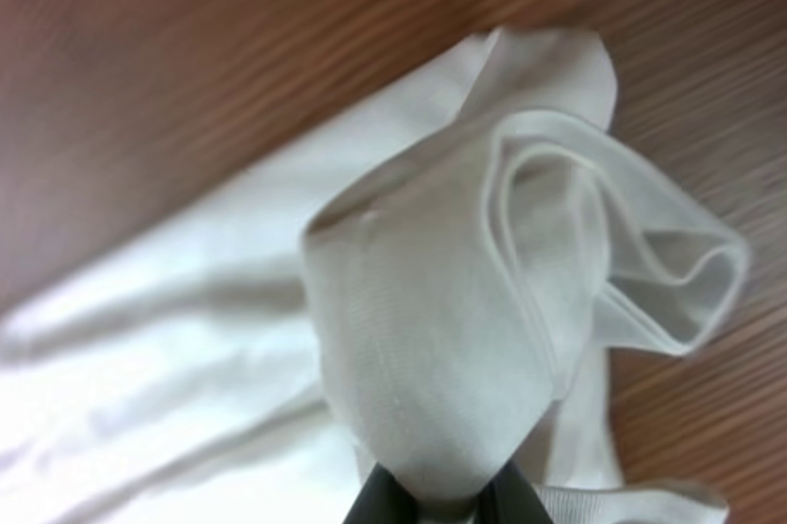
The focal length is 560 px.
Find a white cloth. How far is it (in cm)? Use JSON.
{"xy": [128, 440], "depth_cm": 18.4}
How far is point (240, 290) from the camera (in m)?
0.164
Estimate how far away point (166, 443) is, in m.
0.185
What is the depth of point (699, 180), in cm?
16.4
